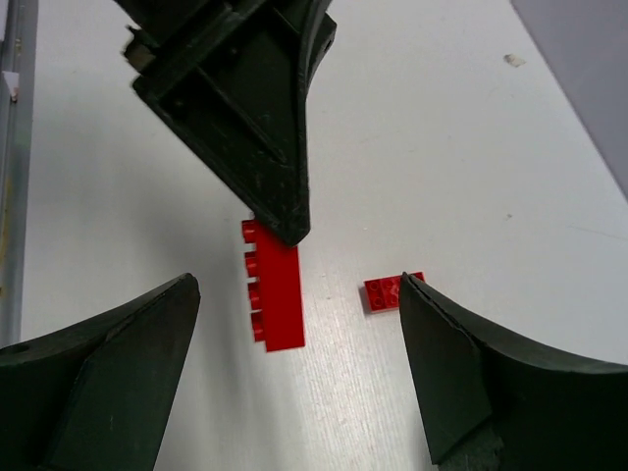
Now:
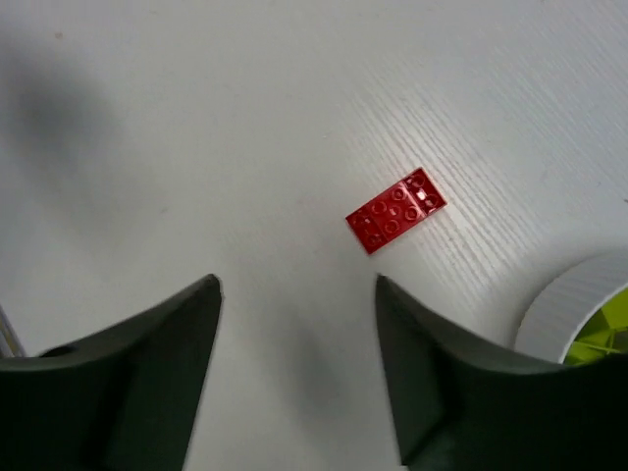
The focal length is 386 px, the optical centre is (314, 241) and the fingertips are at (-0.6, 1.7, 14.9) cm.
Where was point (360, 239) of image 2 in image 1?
[370, 299]
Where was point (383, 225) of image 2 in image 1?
[388, 296]
